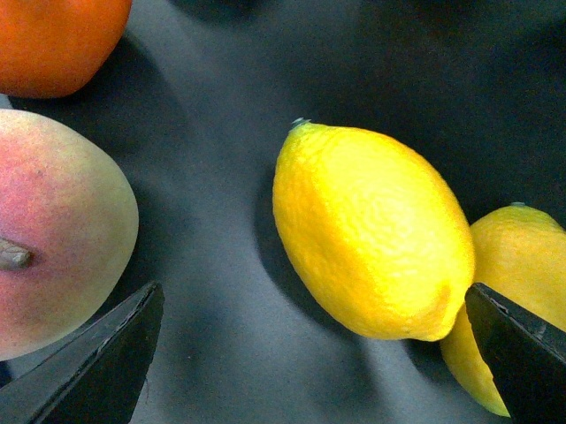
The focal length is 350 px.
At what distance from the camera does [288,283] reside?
0.160 m

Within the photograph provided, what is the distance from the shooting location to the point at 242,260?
16.0cm

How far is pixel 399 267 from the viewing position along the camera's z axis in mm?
105

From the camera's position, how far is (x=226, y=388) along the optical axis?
146 mm

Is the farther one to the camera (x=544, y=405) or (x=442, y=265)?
(x=442, y=265)

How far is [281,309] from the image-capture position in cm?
15.6

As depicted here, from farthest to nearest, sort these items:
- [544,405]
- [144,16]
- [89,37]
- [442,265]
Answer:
[144,16] → [89,37] → [442,265] → [544,405]

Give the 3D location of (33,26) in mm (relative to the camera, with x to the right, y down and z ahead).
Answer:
(-87, -66, 122)

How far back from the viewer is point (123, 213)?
127 mm

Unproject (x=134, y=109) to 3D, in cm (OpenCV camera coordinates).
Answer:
(-7.2, -5.2, 17.1)

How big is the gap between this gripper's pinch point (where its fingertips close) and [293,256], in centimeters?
3.7

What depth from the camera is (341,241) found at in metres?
0.109

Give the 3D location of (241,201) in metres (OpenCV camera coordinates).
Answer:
(-0.019, -0.007, 0.166)

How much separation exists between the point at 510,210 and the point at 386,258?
0.265ft

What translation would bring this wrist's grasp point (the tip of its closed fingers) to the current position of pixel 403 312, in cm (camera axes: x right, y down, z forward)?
(2.9, 0.7, 0.7)

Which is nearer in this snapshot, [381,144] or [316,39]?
[381,144]

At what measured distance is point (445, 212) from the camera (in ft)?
0.370

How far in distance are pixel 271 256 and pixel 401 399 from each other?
0.275 feet

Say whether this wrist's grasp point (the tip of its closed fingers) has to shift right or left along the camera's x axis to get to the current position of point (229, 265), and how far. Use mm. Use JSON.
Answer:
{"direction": "left", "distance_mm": 32}

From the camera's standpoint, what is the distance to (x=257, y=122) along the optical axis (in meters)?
0.177

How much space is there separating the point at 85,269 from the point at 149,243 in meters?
0.048

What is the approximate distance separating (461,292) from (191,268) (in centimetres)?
10.7

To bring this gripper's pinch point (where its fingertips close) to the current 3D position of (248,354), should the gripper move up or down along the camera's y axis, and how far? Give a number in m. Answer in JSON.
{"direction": "down", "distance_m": 0.037}

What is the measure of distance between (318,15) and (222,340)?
0.592ft

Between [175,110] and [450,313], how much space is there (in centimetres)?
14.9

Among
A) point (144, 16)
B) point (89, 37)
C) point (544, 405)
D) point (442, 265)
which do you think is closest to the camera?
point (544, 405)

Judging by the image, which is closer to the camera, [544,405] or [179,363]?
[544,405]
